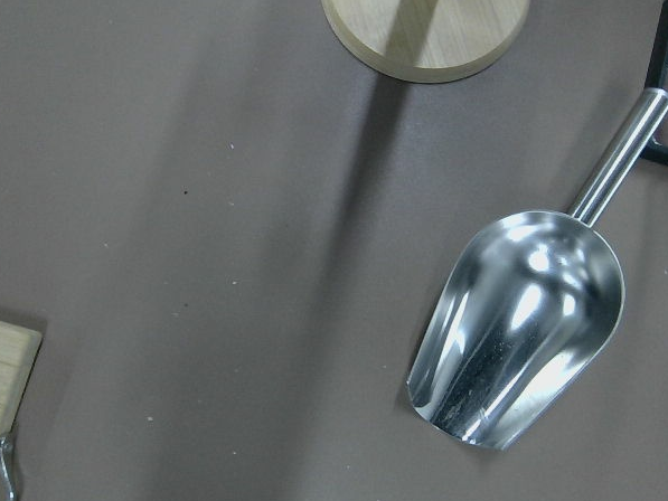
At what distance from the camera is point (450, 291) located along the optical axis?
307 mm

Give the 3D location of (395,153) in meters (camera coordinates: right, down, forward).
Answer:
(0.042, -0.066, 0.351)

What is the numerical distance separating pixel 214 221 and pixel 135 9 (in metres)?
0.162

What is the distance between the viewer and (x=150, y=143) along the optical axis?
1.136 feet

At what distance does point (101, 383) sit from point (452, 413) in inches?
8.51

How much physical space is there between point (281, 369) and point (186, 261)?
9.3 centimetres

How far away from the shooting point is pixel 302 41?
0.361m

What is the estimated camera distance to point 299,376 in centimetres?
32.6

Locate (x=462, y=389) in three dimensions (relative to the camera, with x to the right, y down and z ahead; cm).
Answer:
(7.7, 8.4, 31.1)

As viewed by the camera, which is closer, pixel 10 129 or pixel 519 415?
pixel 519 415

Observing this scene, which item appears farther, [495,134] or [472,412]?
[495,134]

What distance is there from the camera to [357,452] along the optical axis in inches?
12.61

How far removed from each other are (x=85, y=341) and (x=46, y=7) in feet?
0.762

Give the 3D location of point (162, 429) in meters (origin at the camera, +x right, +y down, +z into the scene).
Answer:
(-0.105, 0.110, 0.319)

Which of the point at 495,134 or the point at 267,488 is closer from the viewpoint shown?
the point at 267,488

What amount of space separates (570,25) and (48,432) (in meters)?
0.443

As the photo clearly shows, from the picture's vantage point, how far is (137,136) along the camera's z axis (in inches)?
13.64

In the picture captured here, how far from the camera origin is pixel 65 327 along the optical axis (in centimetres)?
32.6

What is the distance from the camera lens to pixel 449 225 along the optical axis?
13.55 inches

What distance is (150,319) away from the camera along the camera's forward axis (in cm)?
32.9

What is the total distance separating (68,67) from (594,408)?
0.414 m
